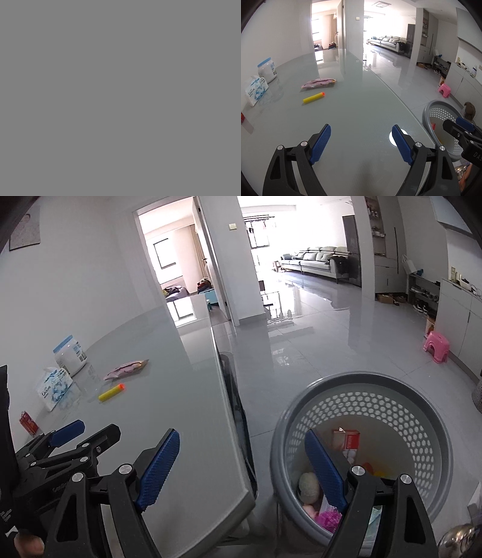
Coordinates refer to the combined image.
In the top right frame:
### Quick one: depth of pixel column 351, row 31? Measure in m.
1.67

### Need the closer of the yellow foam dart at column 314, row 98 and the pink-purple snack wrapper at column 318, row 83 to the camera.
yellow foam dart

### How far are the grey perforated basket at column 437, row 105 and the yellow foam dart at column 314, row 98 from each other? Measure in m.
0.46

